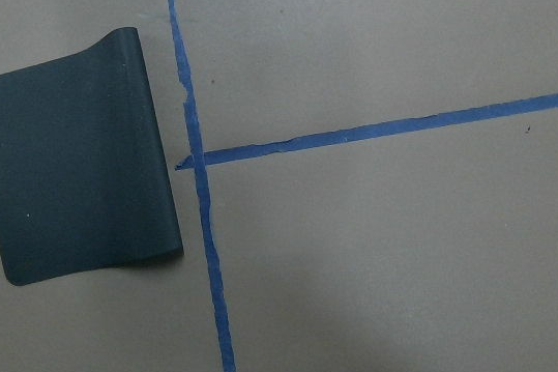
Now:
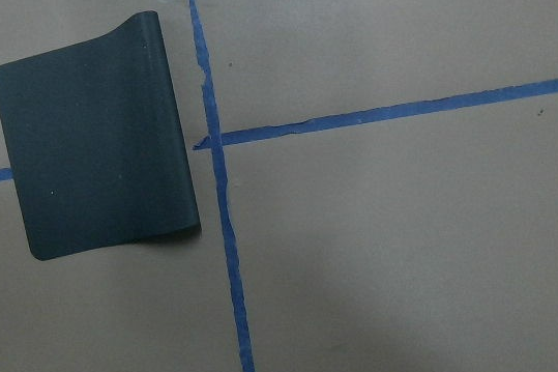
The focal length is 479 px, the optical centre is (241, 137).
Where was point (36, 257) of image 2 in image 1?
[12, 282]
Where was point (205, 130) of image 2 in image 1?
[187, 149]
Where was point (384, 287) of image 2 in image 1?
[372, 310]
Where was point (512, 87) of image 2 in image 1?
[500, 104]
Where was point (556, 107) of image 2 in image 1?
[544, 124]
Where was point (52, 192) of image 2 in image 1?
[28, 214]
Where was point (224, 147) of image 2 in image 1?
[207, 167]
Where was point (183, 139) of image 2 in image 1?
[165, 160]
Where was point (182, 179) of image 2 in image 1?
[164, 201]
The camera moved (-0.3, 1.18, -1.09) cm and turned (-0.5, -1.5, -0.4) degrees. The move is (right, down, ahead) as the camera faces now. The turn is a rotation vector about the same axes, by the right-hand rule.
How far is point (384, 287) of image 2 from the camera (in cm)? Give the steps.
In image 1: (372, 310)
Lens distortion: small
With the camera's turn undone = (372, 310) rotated by (0.5, 1.5, 0.4) degrees = (384, 308)
Disparity in y = 308 - 287 = 21 px
Pixels from centre = 308 - 137 = 171 px
Depth = (focal length * move down - pixels from centre * move ahead) / disparity = (479 * 1.18 - 171 * (-1.09)) / 21 = (565.22 - (-186.39)) / 21 = 751.61 / 21 = 35.8 cm
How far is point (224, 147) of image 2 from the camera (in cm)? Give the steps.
In image 1: (207, 167)
Lens distortion: small
With the camera's turn undone = (207, 167) rotated by (0.5, 1.5, 0.4) degrees = (219, 163)
Disparity in y = 163 - 147 = 16 px
Pixels from centre = 163 - 137 = 26 px
Depth = (focal length * move down - pixels from centre * move ahead) / disparity = (479 * 1.18 - 26 * (-1.09)) / 16 = (565.22 - (-28.34)) / 16 = 593.56 / 16 = 37.1 cm
